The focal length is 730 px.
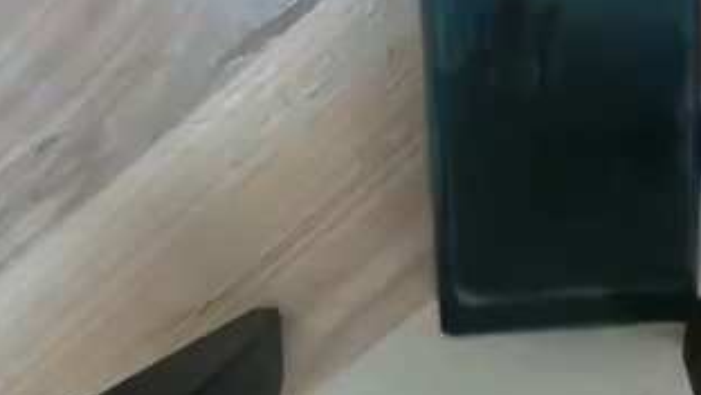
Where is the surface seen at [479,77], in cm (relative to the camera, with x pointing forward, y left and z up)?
(8.7, -1.6, 1.5)

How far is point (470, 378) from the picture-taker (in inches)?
4.38

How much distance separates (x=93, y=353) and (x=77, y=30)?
0.047 metres

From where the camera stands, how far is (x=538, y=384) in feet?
0.364

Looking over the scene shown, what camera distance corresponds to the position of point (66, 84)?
106mm

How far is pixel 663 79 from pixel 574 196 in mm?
18

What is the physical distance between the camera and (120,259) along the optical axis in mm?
110

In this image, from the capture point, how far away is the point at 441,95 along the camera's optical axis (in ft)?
0.288

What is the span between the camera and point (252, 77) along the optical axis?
10.5 cm

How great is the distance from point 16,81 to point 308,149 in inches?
1.63

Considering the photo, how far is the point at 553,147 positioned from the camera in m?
0.088

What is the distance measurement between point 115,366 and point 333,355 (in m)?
0.033

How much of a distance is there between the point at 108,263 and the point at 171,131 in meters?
0.022

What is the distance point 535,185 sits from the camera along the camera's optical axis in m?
0.089

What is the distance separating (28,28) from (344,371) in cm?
6.6

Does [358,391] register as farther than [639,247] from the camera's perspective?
Yes

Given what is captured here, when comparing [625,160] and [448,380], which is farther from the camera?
[448,380]

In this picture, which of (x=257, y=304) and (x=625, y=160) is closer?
(x=625, y=160)

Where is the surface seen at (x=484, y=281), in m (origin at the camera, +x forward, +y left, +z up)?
(0.091, -0.017, -0.011)

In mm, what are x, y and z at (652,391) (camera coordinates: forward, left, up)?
(110, -48, -31)

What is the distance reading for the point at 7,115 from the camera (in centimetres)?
10.7
